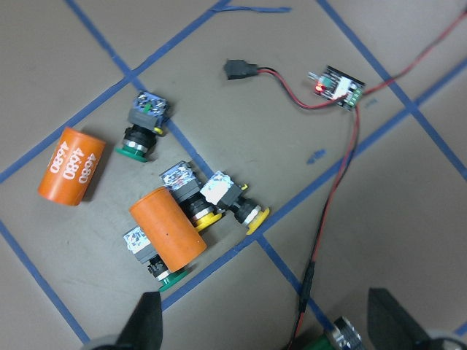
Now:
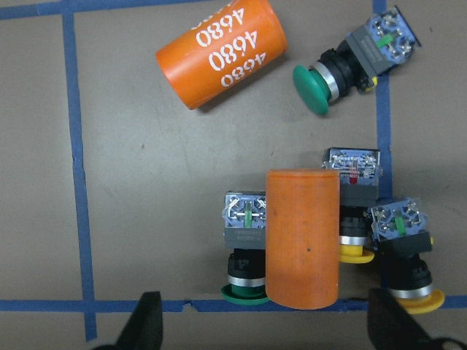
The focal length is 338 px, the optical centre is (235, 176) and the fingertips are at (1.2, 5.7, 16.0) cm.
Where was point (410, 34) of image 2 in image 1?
[156, 97]
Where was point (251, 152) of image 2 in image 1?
[128, 204]
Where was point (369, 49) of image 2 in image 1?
[141, 117]
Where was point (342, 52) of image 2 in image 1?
[133, 126]
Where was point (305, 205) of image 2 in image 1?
[153, 213]
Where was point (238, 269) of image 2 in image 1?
[159, 269]
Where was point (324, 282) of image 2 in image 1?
[187, 244]
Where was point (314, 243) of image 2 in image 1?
[168, 229]
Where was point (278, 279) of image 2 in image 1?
[166, 259]
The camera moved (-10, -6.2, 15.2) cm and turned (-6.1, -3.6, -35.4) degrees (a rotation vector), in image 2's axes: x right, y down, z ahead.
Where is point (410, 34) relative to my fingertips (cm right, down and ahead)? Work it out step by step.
Same point in image 1: (156, 97)
Lens distortion: small
With the camera's turn undone = (156, 97) rotated by (6.1, 3.6, 35.4) degrees = (247, 35)
Disparity in x = 247 − 410 = -163 px
Pixels from centre = 247 − 235 = 12 px
Depth = (focal length × move right − pixels from centre × move ahead) ÷ disparity = (338 × (-10) − 12 × 15.2) ÷ (-163) = (-3380 − 182.4) ÷ (-163) = -3562.4 ÷ (-163) = 21.9 cm
Right of the camera = (x − centre x) × depth ÷ focal length = (410 − 235) × 21.9 ÷ 338 = 11.3 cm
Down from the camera = (y − centre y) × depth ÷ focal length = (34 − 176) × 21.9 ÷ 338 = -9.2 cm
Offset = (right, down, depth) − fingertips = (11.3, -9.2, 21.9) − (1.2, 5.7, 16.0) = (10.1, -14.9, 5.9) cm
Between the fingers? no
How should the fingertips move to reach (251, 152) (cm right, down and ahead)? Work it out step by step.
Same point in image 1: (128, 204)
Lens distortion: small
With the camera's turn undone = (128, 204) rotated by (6.1, 3.6, 35.4) degrees = (163, 110)
Disparity in x = 163 − 251 = -88 px
Pixels from centre = 163 − 235 = -72 px
Depth = (focal length × move right − pixels from centre × move ahead) ÷ disparity = (338 × (-10) − (-72) × 15.2) ÷ (-88) = (-3380 − (-1094.4)) ÷ (-88) = -2285.6 ÷ (-88) = 26.0 cm
Right of the camera = (x − centre x) × depth ÷ focal length = (251 − 235) × 26.0 ÷ 338 = 1.2 cm
Down from the camera = (y − centre y) × depth ÷ focal length = (152 − 176) × 26.0 ÷ 338 = -1.8 cm
Offset = (right, down, depth) − fingertips = (1.2, -1.8, 26.0) − (1.2, 5.7, 16.0) = (0.0, -7.5, 10.0) cm
Between the fingers? no
